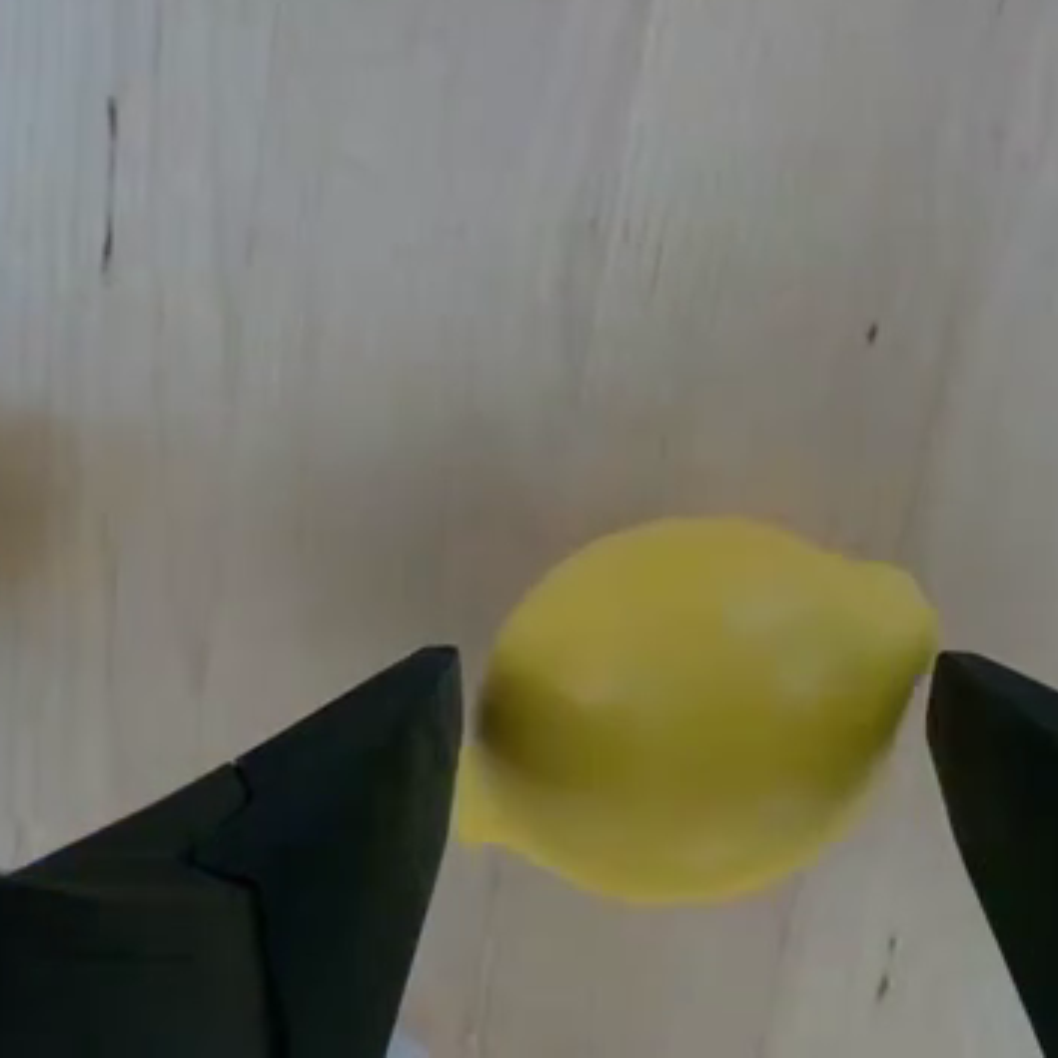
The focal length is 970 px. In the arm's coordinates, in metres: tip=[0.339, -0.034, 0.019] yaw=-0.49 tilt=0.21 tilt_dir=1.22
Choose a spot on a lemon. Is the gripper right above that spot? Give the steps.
Lemon: at (702, 699)
Spot straight below the gripper: (677, 697)
Gap right in the image ≈ 0.002 m
Gap up in the image ≈ 0.002 m
Image right, in the arm's axes = (cos(yaw), sin(yaw)) = (cos(-0.49), sin(-0.49)) = (0.882, -0.471)
Image up, in the arm's axes = (-sin(yaw), cos(yaw)) = (0.471, 0.882)
Move = gap right × image right + gap up × image up = 0.002 × (0.882, -0.471) + 0.002 × (0.471, 0.882) = (0.003, 0.001) m
Goal = tip + move = (0.339, -0.034) + (0.003, 0.001) = (0.342, -0.033) m
Distance to move = √(0.003² + 0.001²) = 0.003 m
Lined up (within 0.02 m)? 0.003 < 0.02, so yes
